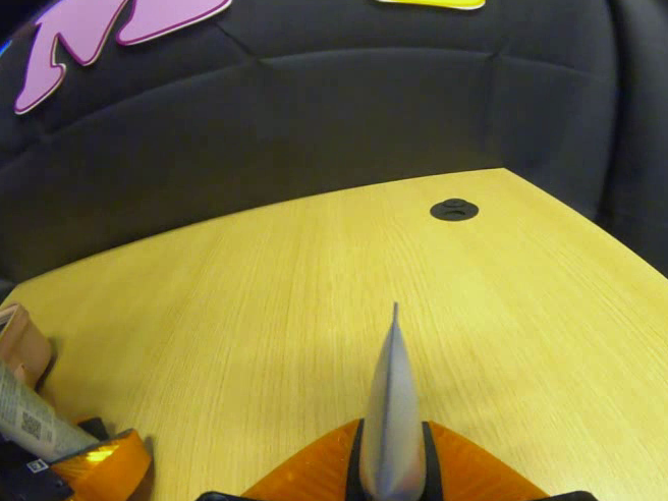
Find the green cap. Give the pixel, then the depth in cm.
Not in the image
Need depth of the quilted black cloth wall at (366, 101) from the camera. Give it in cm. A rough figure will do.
38 centimetres
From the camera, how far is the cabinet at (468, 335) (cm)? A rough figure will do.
Not in view
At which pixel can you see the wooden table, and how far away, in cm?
(550, 335), 17 centimetres
